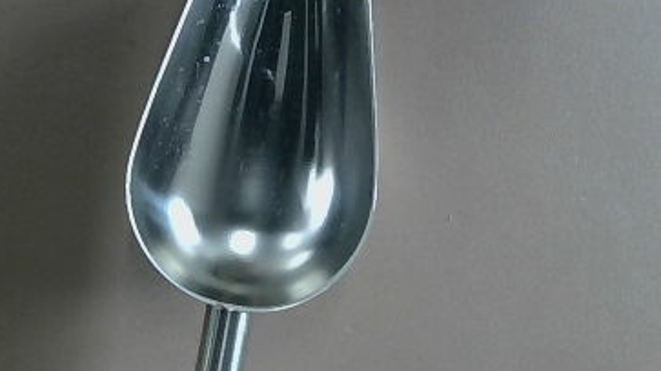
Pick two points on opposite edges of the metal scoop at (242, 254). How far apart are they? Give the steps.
Physical span ≈ 8.2 cm
Endpoints: (129, 217), (330, 284)
Span in the image = √((330 − 129)² + (284 − 217)²) = 212 px
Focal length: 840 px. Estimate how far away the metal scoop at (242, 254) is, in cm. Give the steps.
Depth = focal length × physical span / span in the image = 840 × 8.2 / 212 = 32.5 cm
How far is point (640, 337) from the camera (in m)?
0.38
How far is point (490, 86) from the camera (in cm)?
37.0
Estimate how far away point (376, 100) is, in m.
0.37
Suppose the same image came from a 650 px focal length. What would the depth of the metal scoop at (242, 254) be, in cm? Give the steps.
Depth = focal length × physical span / span in the image = 650 × 8.2 / 212 = 25.1 cm
